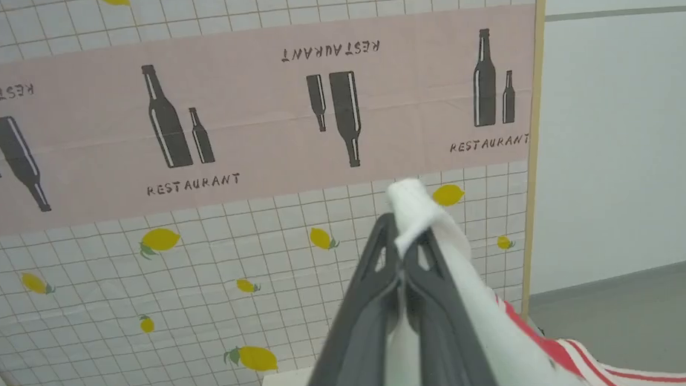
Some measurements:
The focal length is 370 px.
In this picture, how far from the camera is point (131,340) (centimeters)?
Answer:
around 85.8cm
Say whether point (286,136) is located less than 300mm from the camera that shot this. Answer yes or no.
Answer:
no
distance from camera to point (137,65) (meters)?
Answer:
around 0.642m
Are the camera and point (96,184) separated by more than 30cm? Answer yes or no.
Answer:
yes
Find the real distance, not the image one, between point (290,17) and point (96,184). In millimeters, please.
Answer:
around 470mm
